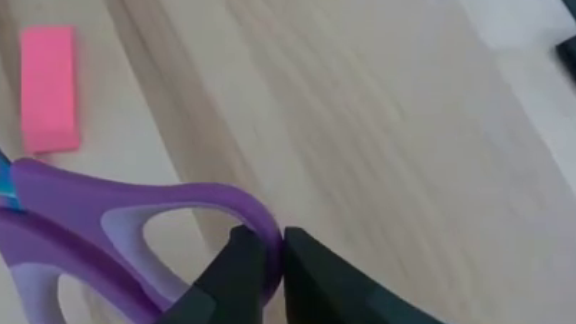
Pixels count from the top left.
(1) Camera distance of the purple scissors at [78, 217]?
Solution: 4.2 inches
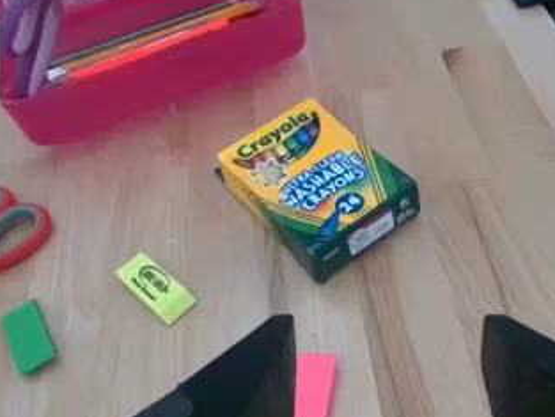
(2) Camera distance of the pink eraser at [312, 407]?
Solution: 10.0 inches
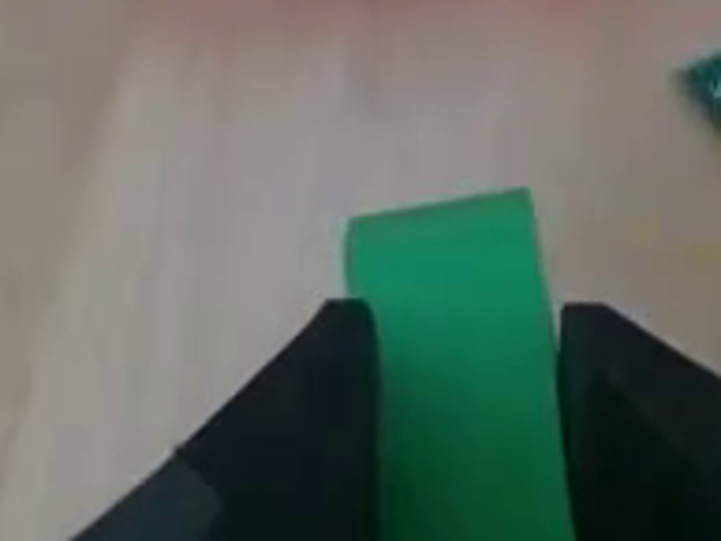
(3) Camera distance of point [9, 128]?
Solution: 9.5 inches
